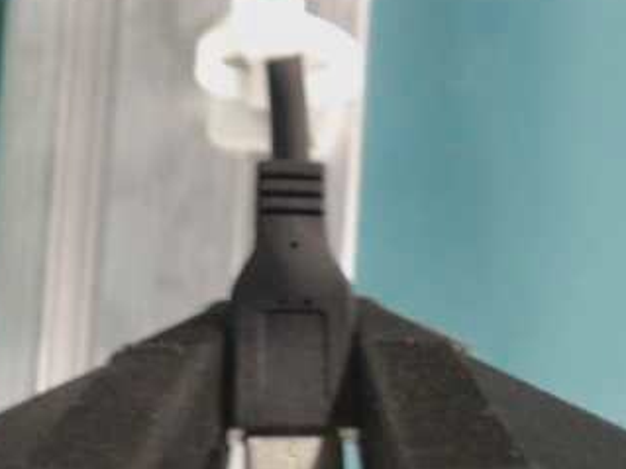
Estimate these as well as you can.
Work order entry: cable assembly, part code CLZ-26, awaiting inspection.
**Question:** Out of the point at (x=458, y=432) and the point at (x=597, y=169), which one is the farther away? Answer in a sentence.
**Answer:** When the point at (x=458, y=432) and the point at (x=597, y=169) are compared by camera distance, the farther is the point at (x=597, y=169).

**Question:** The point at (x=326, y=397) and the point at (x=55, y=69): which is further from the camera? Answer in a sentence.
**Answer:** Between the point at (x=326, y=397) and the point at (x=55, y=69), the more distant from the lens is the point at (x=55, y=69).

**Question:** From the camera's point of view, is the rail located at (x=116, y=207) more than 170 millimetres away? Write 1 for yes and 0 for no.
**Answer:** 1

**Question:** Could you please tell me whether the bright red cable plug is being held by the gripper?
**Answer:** The cable plug is held between the gripper's fingers, but it is black rather than bright red.

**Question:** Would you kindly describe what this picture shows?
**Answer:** A gripper's dark fingers hold a black cable plug in front of a blurry grey metallic strip with a white rounded fitting, beside a teal surface.

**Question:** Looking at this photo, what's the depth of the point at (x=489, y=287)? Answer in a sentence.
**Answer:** In this image, the depth of the point at (x=489, y=287) is roughly 235 millimetres.

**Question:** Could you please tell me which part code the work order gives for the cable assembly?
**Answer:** CLZ-26

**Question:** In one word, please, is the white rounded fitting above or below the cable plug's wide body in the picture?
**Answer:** Above

